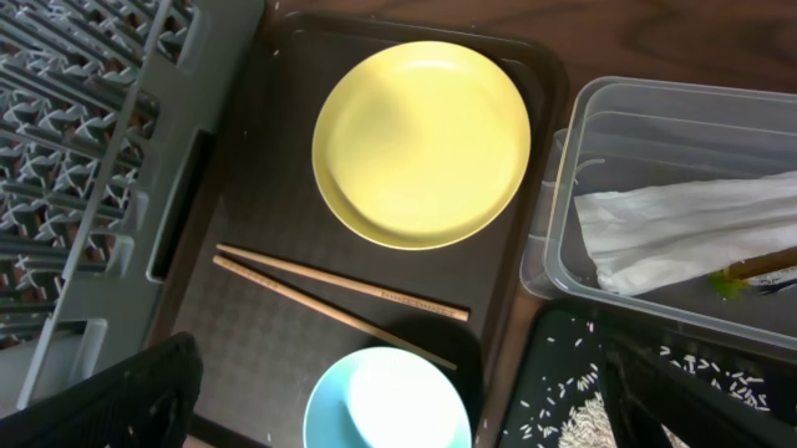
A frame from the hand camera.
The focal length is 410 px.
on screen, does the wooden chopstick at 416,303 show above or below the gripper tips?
The wooden chopstick at 416,303 appears above the gripper tips in the picture.

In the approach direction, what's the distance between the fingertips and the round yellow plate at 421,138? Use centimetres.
The round yellow plate is 28.8 cm ahead.

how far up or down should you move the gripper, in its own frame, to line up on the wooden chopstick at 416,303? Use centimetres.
It's 13.0 cm down in the gripper's frame.

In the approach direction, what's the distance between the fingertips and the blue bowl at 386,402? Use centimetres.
The blue bowl is 15.9 cm ahead.

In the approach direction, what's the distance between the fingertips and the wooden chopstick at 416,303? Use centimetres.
The wooden chopstick at 416,303 is 20.8 cm ahead.

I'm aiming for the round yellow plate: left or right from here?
My answer: right.

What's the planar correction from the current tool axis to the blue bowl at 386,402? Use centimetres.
The gripper should go 0.8 cm left and 19.1 cm down.

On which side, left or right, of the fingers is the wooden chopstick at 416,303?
The wooden chopstick at 416,303? right.

